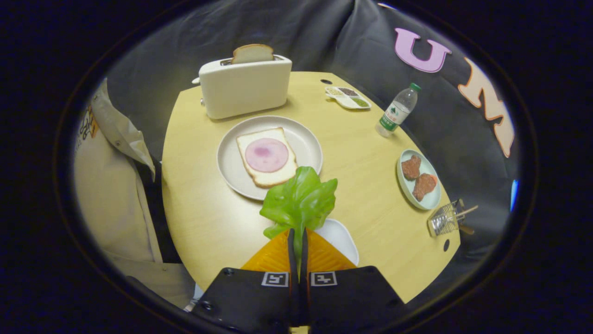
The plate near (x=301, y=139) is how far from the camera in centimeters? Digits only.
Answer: 33.1
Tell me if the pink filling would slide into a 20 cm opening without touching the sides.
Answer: Yes.
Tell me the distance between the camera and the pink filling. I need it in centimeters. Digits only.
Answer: 28.0
